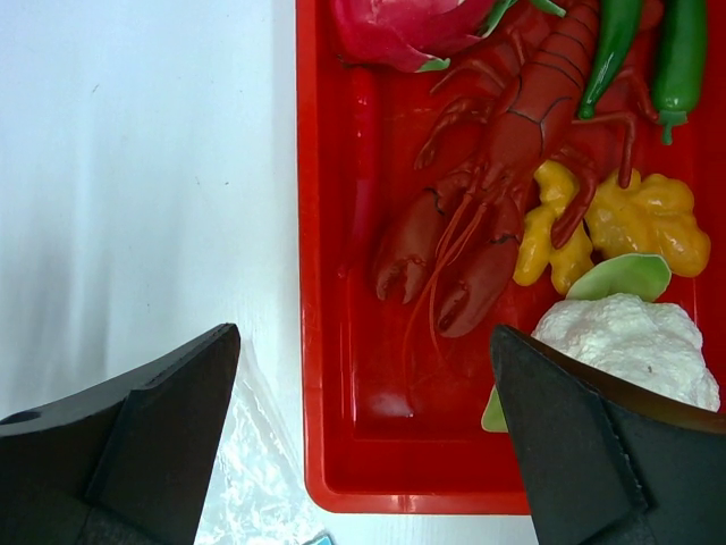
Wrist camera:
Which of these two is closer to the gripper's fingertips: the red tray @ (381, 454) or the red chili?
the red tray
The green pepper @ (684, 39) is the target. Which way does the red chili have to move in the image to reach it, right or left?
right
To get the green pepper to the red tray @ (381, 454), which way does it have to go in the frame: down or up?
down
